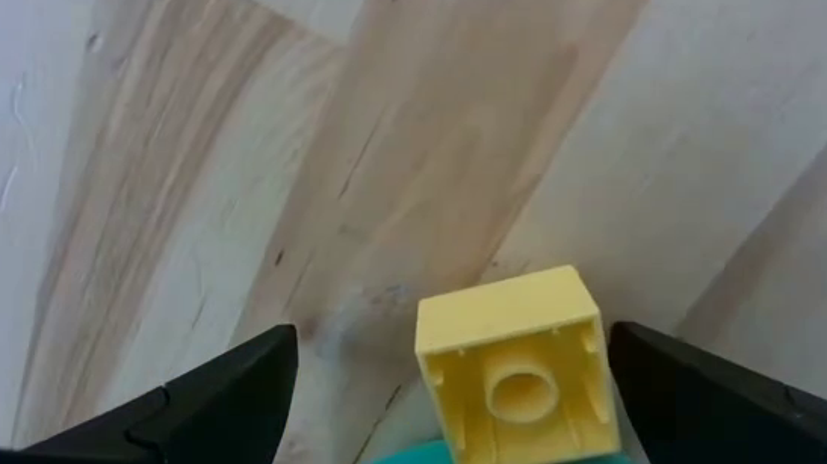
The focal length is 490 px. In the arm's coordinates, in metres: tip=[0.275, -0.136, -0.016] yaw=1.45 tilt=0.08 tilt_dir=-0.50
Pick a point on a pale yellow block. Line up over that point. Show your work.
Pale yellow block: at (519, 368)
Spot straight below the gripper: (459, 341)
Gap right in the picture ≈ 0.009 m
Gap up in the picture ≈ 0.012 m, after correcting for the viewing angle (in raw pixels, the point is below the landing spot)
Picture right, in the arm's axes = (cos(yaw), sin(yaw)) = (cos(1.45), sin(1.45)) = (0.121, 0.993)
Picture up, in the arm's axes = (-sin(yaw), cos(yaw)) = (-0.993, 0.121)
Move = gap right × picture right + gap up × picture up = 0.009 × (0.121, 0.993) + 0.012 × (-0.993, 0.121) = (-0.011, 0.010) m
New position = tip + move = (0.275, -0.136) + (-0.011, 0.010) = (0.264, -0.126) m
Length of the move = √((-0.011)² + 0.010²) = 0.015 m
Lined up to begin with (within 0.02 m)? 0.015 < 0.02, so yes
